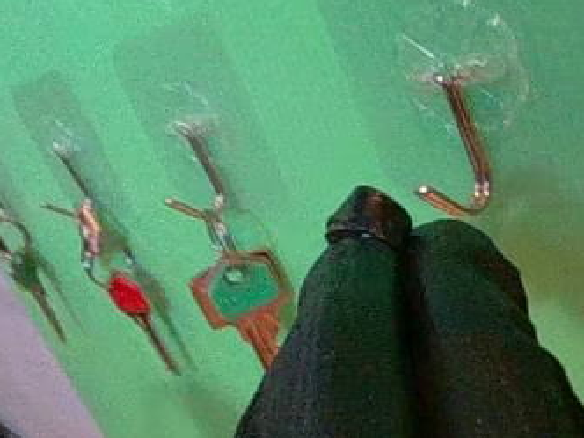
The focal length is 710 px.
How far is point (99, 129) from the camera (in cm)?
22.2
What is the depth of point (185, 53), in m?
0.170
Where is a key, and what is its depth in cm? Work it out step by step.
Pixel: (241, 291)
Opposite edges: (227, 326), (282, 272)
Size in the image = √((282 − 227)² + (326 − 272)²) = 77 px
Actual size ≈ 2.1 cm
Depth = focal length × actual size ÷ size in the image = 710 × 2.1 ÷ 77 = 19.4 cm
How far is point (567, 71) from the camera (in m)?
0.107
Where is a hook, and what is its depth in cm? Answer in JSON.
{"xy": [452, 83], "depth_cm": 12.2}
